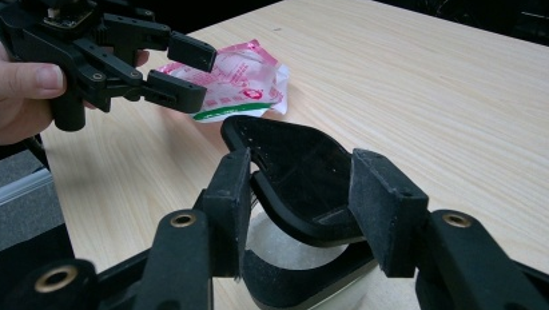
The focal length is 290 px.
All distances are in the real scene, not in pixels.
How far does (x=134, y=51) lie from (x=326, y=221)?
240 millimetres

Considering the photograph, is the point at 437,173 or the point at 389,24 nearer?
the point at 437,173

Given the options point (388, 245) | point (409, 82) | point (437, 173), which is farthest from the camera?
point (409, 82)

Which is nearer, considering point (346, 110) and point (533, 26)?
point (346, 110)

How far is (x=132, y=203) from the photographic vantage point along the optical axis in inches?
10.25

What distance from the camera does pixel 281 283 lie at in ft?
0.40

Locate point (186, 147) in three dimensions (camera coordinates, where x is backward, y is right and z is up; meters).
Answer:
(-0.306, -0.093, 0.008)

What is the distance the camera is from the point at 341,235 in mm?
104

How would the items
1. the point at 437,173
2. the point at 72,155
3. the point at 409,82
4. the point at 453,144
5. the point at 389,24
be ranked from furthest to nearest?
1. the point at 389,24
2. the point at 409,82
3. the point at 72,155
4. the point at 453,144
5. the point at 437,173

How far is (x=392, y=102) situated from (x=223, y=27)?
1.133 ft

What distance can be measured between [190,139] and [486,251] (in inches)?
11.51

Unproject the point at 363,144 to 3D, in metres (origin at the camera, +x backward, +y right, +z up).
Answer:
(-0.290, 0.090, 0.010)

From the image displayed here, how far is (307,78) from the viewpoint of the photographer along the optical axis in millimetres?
383

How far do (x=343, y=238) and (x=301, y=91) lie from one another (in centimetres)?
28.1

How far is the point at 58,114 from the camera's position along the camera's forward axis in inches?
9.64

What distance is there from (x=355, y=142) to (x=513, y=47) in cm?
31.0

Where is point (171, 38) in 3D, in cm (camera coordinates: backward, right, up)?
(-25.0, -8.9, 10.1)

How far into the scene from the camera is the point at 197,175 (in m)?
0.28

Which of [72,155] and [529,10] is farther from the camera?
[529,10]

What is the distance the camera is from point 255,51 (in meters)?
0.42

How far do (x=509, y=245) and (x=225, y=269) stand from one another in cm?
22.8

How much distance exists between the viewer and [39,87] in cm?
18.5

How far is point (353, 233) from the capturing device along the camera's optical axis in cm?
10.8
